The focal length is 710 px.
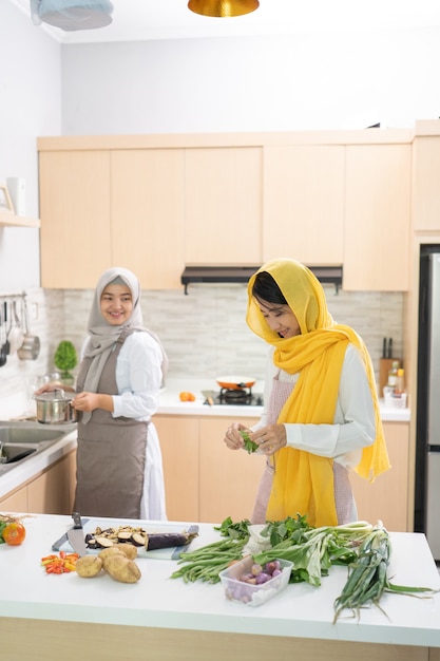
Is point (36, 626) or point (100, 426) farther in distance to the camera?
point (100, 426)

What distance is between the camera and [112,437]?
314cm

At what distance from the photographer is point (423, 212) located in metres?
3.65

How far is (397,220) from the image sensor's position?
386cm

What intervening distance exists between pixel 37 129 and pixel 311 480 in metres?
2.83

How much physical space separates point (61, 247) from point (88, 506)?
5.37 feet

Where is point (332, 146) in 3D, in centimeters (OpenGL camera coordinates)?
(62, 100, -388)

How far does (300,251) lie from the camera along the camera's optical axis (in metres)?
3.95

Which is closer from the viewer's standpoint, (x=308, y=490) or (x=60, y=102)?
(x=308, y=490)

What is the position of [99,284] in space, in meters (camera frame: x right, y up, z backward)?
(-0.53, 0.20, -3.15)

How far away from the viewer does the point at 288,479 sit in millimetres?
2250

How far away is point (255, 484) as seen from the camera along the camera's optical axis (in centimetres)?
386

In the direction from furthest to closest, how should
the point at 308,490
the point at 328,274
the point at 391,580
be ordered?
the point at 328,274, the point at 308,490, the point at 391,580

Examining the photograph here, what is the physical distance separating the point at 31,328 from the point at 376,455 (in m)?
2.40

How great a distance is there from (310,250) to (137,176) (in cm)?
107

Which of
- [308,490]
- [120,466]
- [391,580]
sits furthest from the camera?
[120,466]

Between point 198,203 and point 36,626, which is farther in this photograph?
point 198,203

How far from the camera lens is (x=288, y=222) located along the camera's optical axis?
3.95m

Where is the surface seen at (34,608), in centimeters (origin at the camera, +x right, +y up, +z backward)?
(-43, -64, -163)

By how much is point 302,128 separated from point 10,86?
5.48 ft

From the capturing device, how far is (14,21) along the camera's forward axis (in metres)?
3.75

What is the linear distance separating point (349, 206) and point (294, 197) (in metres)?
0.30

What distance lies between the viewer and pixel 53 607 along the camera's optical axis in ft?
5.32
